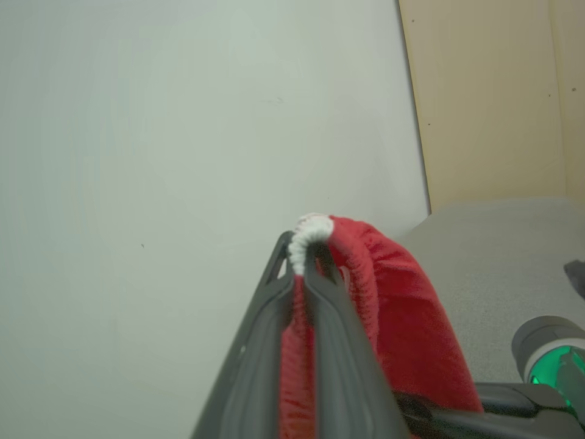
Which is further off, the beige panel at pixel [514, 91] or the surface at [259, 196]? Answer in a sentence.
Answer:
It's the beige panel at pixel [514, 91].
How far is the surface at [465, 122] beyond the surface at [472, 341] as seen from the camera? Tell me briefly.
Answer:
Close to 25.7 inches.
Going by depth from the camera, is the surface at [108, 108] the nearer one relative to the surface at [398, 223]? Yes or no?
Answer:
Yes.
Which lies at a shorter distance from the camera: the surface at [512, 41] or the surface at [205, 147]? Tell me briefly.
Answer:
The surface at [205, 147], by the look of it.
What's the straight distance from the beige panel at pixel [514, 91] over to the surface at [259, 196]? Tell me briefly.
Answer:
38.2 inches or so.
